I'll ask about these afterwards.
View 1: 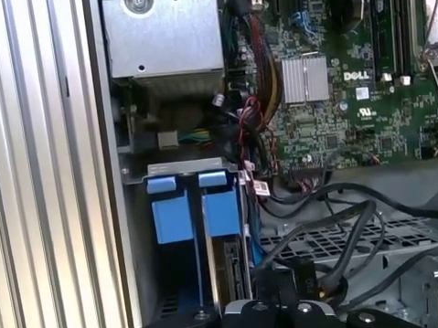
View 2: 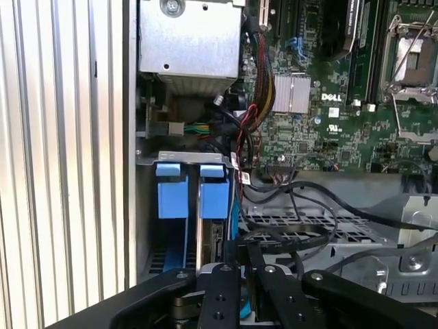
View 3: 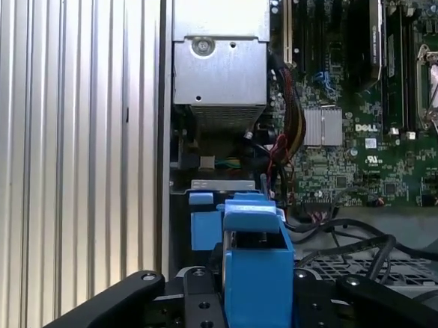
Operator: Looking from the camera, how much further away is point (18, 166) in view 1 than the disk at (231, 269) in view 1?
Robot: 4.9 inches
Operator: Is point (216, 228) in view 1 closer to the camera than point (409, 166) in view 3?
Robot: Yes
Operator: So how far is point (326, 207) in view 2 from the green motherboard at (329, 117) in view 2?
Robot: 4.8 inches
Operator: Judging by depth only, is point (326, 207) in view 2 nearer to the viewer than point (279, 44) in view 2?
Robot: No
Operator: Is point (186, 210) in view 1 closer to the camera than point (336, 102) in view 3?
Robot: Yes
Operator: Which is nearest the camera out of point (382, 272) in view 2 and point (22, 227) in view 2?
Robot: Point (382, 272) in view 2
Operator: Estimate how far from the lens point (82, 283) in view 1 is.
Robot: 14.3 inches
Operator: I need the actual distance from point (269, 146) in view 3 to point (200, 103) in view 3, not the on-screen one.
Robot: 5.1 inches
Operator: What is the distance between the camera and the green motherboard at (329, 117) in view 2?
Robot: 13.4 inches
